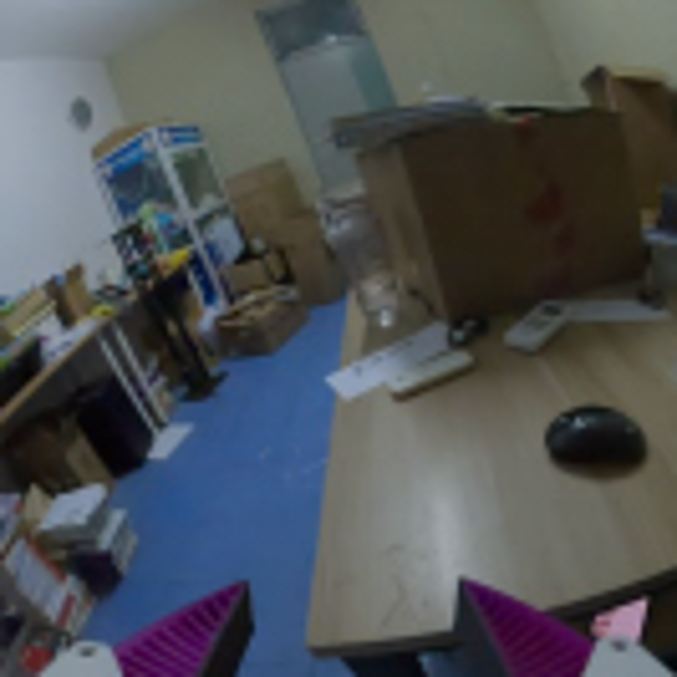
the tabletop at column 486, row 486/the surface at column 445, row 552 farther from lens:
The tabletop at column 486, row 486
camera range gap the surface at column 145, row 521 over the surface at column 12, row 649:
0.68m
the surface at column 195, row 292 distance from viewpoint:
3.17m
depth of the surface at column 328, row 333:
2.86m
